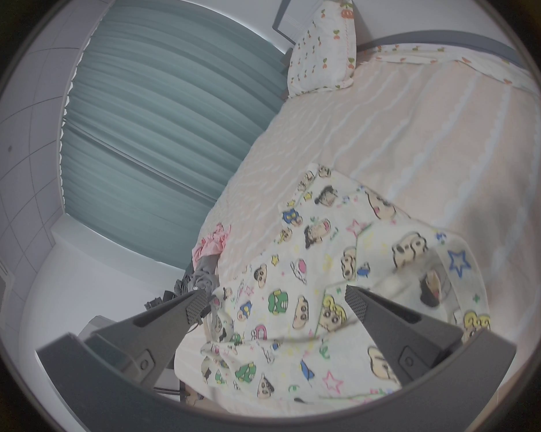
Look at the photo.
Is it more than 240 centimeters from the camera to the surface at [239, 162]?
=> No.
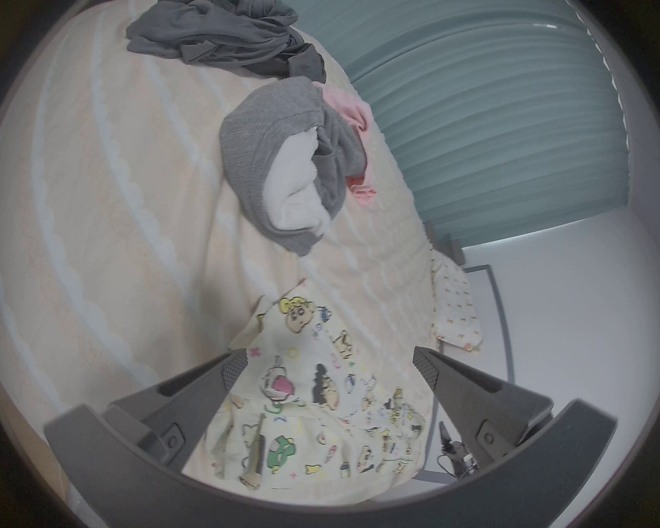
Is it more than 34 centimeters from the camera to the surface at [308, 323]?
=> No.
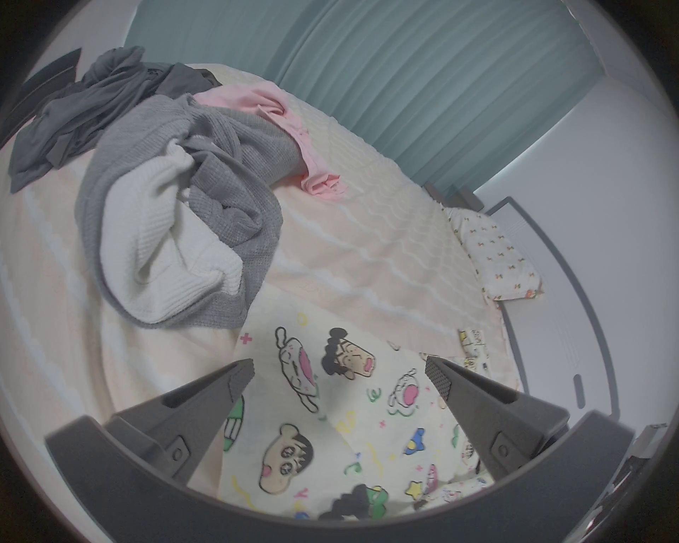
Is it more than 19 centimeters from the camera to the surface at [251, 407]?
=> No.
